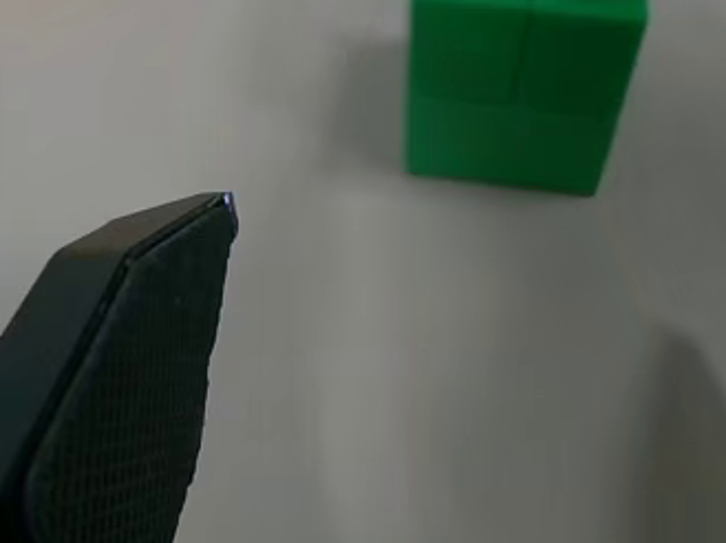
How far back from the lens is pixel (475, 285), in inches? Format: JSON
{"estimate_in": 5.2}
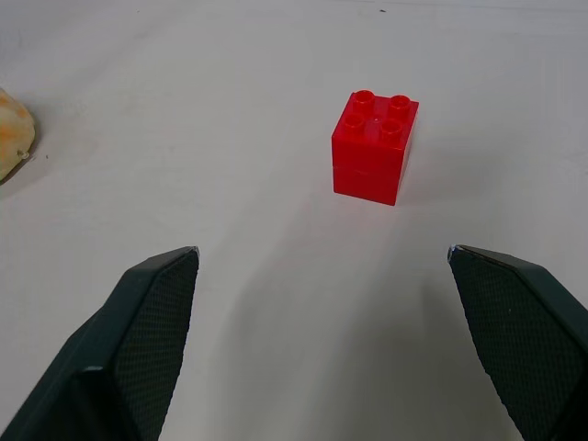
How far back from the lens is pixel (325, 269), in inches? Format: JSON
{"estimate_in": 5.9}
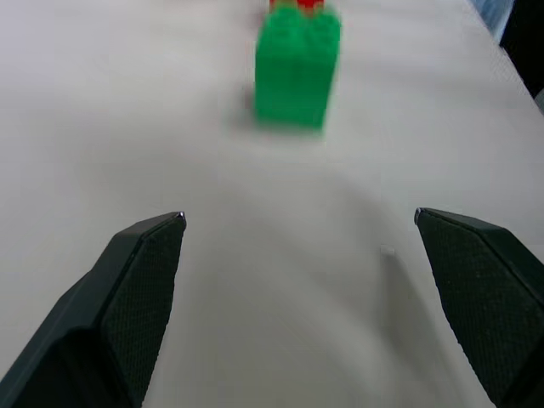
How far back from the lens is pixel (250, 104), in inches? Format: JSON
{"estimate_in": 6.7}
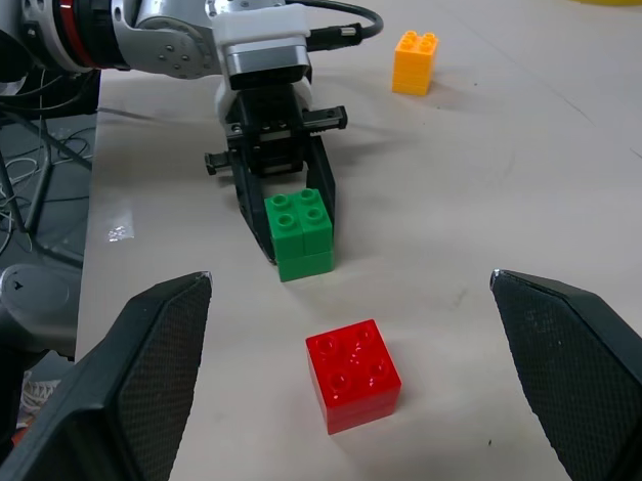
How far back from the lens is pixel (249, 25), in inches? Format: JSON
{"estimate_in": 7.8}
